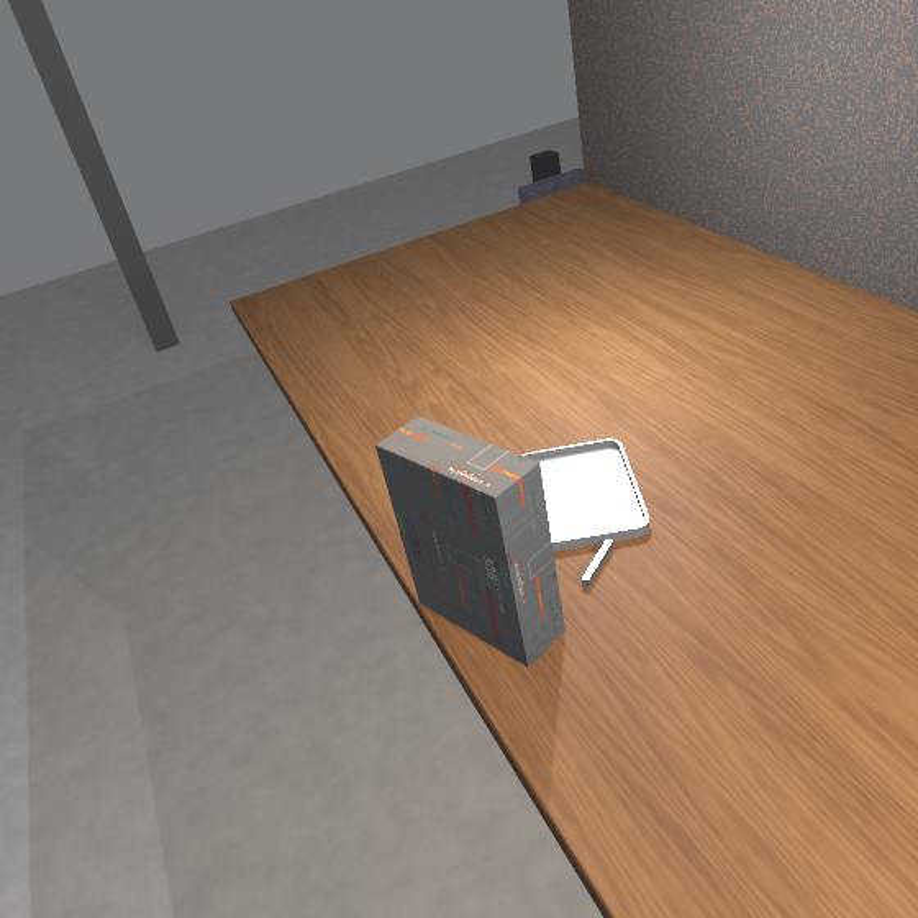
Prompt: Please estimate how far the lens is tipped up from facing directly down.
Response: 56 degrees

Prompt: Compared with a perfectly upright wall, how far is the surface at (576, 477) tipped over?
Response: 90 degrees

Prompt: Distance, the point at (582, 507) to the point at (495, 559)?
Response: 30.6 centimetres

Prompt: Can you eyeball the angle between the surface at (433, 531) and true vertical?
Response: 0 degrees

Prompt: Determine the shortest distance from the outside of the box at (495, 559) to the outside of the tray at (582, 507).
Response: 8.7 centimetres

